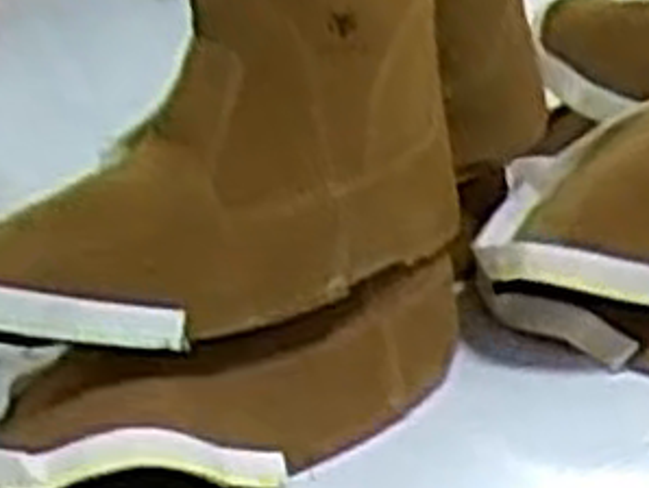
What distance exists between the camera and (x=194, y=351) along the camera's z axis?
2.360 ft

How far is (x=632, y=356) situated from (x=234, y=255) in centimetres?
20.9

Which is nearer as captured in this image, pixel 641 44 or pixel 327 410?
pixel 327 410

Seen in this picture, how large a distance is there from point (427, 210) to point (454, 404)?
0.316ft

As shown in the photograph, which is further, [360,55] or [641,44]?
[641,44]

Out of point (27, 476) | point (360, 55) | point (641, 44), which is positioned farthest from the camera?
point (641, 44)

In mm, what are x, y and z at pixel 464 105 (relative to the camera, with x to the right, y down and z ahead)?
(79, -77, 888)

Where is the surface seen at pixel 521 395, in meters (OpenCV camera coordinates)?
(0.098, 0.075, 0.778)

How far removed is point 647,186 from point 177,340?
25.3cm

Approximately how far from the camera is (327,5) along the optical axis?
2.431 feet

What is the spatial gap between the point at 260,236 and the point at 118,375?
93 millimetres

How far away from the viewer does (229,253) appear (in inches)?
29.41

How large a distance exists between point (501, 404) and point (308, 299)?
110 mm

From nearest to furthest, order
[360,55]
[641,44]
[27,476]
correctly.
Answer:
[27,476] < [360,55] < [641,44]

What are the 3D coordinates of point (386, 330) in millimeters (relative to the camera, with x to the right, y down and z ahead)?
(30, 42, 769)

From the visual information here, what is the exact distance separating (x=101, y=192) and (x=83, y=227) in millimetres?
20

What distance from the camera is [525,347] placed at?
0.81 meters

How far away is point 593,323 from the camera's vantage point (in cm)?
78.4

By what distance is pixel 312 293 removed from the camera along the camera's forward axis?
768 millimetres

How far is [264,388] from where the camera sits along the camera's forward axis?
74.0 cm

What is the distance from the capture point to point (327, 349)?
751 millimetres

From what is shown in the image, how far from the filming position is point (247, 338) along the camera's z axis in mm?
730

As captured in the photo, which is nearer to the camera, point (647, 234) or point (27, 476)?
point (27, 476)
